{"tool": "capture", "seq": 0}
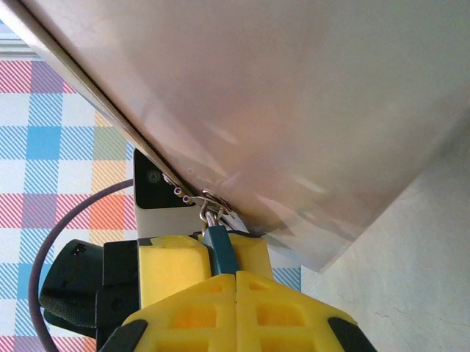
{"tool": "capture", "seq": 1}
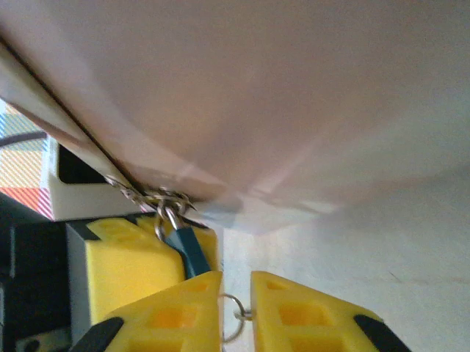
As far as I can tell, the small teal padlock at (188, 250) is 0.100 m from the camera.
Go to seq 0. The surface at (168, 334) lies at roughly 0.059 m from the camera.
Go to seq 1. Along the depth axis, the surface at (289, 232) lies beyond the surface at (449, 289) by 0.166 m.
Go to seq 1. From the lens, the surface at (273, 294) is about 0.073 m away.
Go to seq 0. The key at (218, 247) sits 0.107 m from the camera.
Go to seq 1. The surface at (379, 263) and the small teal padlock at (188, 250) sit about 0.114 m from each other.
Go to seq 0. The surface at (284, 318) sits 0.073 m from the camera.
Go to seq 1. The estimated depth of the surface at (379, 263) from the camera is 0.157 m.
